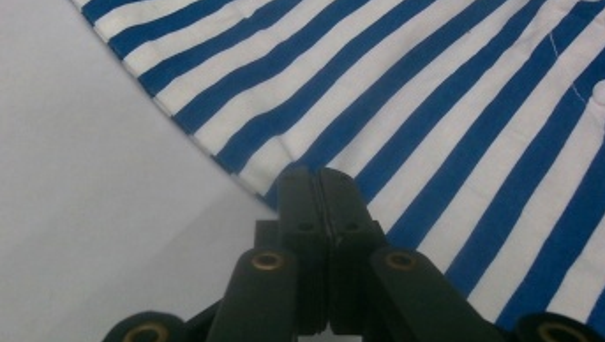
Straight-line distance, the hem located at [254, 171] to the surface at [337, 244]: 2.0 inches.
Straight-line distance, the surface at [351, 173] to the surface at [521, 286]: 2.1 inches.
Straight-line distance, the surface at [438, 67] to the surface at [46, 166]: 5.7 inches.
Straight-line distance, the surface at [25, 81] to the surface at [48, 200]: 1.8 inches.
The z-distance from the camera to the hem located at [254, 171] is 4.6 inches.
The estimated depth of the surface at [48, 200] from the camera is 4.1 inches.
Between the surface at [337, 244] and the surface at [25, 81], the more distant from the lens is the surface at [25, 81].
